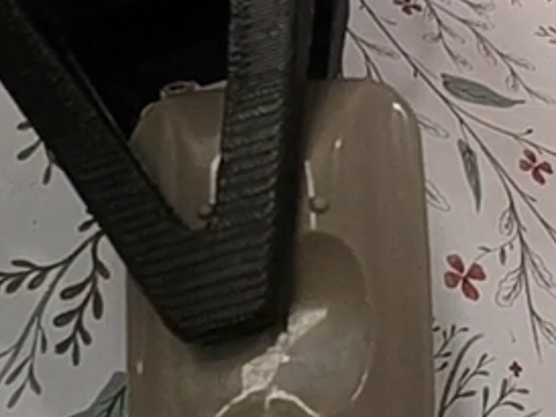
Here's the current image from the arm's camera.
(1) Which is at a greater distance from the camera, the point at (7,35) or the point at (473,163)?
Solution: the point at (473,163)
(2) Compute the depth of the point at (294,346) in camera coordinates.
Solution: 9.8 cm
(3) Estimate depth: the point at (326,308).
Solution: 9.9 cm
